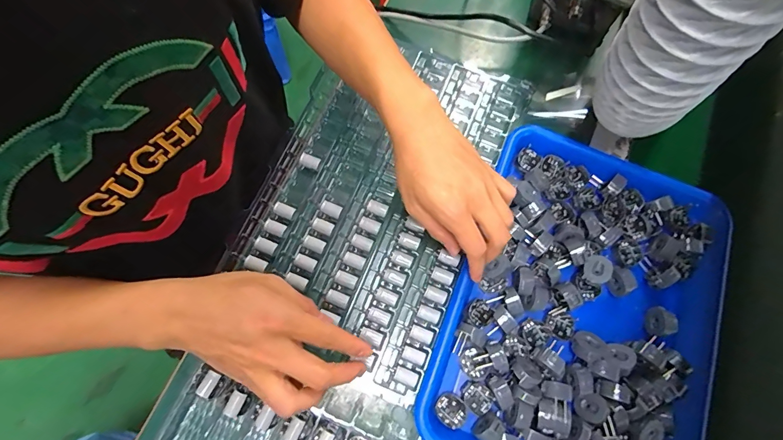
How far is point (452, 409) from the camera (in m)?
0.33
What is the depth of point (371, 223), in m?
0.39
